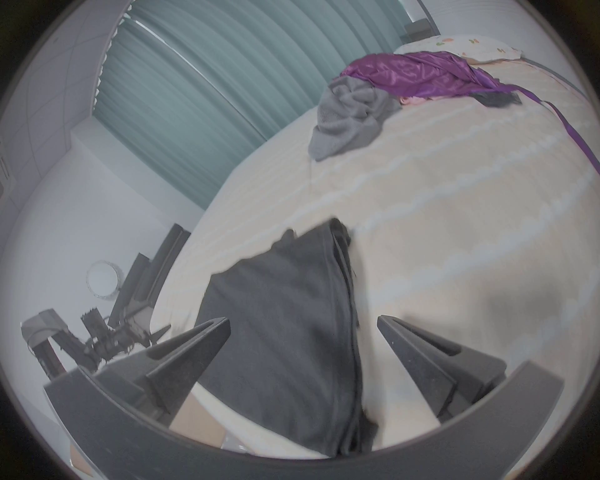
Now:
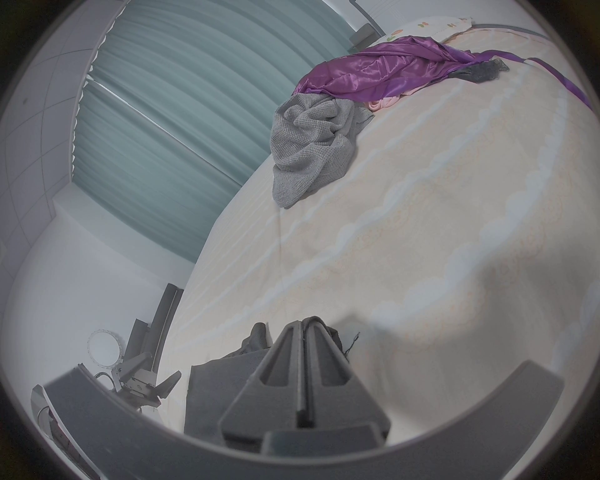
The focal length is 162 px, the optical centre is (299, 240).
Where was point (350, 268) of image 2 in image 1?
[360, 196]
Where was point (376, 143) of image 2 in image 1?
[396, 130]
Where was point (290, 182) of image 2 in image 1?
[326, 141]
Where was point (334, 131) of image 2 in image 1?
[368, 113]
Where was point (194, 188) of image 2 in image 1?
[217, 134]
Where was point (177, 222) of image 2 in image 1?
[193, 166]
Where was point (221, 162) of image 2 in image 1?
[249, 114]
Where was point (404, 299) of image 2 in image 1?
[387, 211]
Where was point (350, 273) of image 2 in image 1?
[359, 199]
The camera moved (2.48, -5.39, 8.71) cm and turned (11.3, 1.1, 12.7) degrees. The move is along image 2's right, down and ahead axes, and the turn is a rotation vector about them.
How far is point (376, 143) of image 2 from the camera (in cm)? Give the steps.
In image 1: (396, 130)
Lens distortion: too large to triangulate
Estimated depth ≈ 18.1 cm
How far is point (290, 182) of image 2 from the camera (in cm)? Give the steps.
In image 1: (326, 141)
Lens distortion: too large to triangulate
Estimated depth ≈ 23.9 cm
